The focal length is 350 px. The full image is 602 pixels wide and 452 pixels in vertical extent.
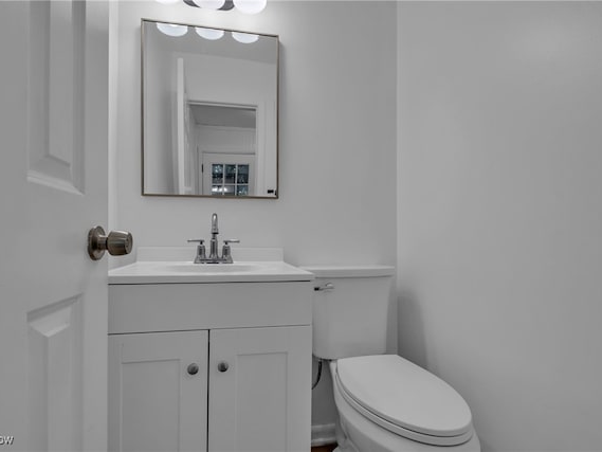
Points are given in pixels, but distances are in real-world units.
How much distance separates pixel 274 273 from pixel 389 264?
0.80 m

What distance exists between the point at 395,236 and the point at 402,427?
3.03ft

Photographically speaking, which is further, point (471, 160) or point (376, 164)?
point (376, 164)

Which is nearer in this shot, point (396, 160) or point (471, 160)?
point (471, 160)

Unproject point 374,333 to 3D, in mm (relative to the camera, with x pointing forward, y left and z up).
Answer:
(1436, -296, -439)

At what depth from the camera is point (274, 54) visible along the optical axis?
5.04 ft

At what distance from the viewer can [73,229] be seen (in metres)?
0.47

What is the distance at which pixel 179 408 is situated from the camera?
957 mm

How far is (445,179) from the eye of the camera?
1383 millimetres

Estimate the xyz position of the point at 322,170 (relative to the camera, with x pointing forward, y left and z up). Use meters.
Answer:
(1.59, -0.09, 0.25)

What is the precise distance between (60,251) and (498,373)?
4.06ft

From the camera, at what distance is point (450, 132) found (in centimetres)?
136

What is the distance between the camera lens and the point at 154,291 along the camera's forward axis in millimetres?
949

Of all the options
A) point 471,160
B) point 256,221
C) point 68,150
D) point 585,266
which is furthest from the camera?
point 256,221

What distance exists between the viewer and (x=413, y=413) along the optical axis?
0.94 meters

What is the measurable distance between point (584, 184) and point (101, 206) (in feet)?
3.57

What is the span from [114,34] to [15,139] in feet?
4.22

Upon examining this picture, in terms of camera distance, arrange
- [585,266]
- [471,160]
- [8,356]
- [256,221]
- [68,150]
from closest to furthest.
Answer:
1. [8,356]
2. [68,150]
3. [585,266]
4. [471,160]
5. [256,221]

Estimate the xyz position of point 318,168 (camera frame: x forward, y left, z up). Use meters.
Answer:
(1.59, -0.08, 0.26)

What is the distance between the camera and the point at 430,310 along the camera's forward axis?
1463mm

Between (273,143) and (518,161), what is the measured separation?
92 centimetres

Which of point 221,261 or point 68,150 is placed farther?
point 221,261

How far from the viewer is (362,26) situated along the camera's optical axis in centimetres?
165
